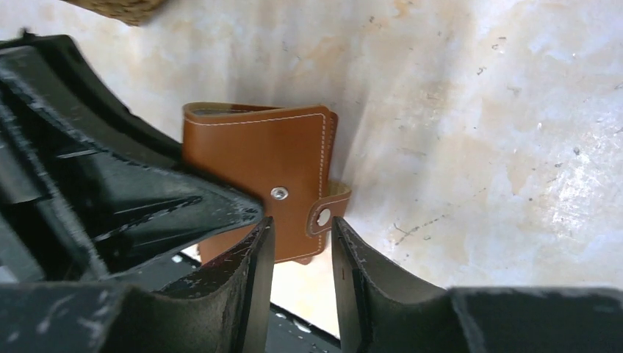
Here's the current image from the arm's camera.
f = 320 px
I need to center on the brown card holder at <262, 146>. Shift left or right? left
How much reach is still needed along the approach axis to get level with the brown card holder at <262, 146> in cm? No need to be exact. 3
